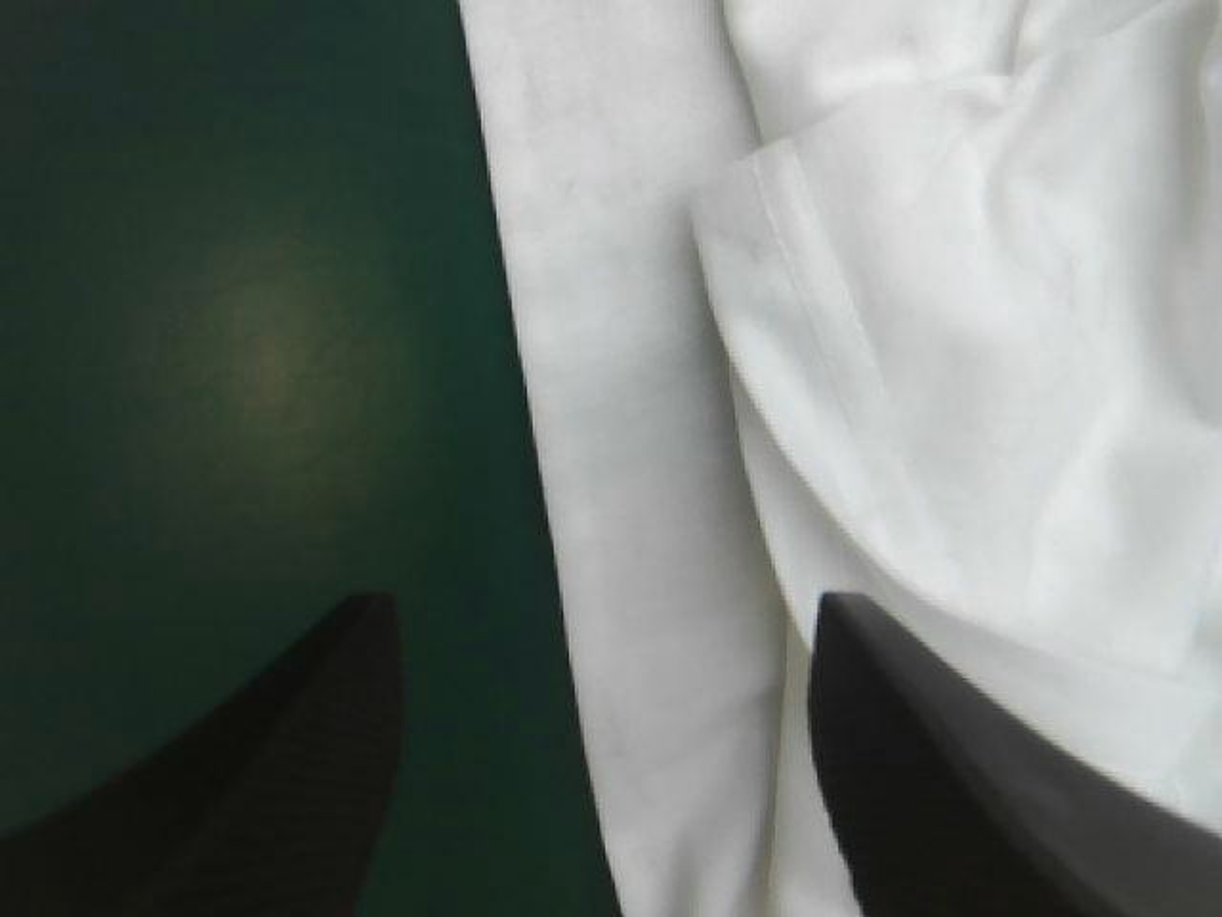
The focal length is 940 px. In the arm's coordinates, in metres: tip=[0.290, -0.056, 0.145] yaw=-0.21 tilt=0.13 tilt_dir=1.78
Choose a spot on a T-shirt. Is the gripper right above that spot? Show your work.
T-shirt: pixel (917, 342)
Going straight down, the gripper lands at: (626, 494)
Gap right in the image: about 0.049 m
Gap up in the image: about 0.032 m
Image right, in the arm's axes = (cos(yaw), sin(yaw)) = (cos(-0.21), sin(-0.21)) = (0.978, -0.208)
Image up, in the arm's axes = (-sin(yaw), cos(yaw)) = (0.208, 0.978)
Move = gap right * image right + gap up * image up = 0.049 * (0.978, -0.208) + 0.032 * (0.208, 0.978) = (0.055, 0.021) m
Goal = tip + move = (0.290, -0.056) + (0.055, 0.021) = (0.345, -0.035) m
Length of the move = sqrt(0.055^2 + 0.021^2) = 0.059 m
Lined up (within 0.02 m)? 0.059 >= 0.02, so no
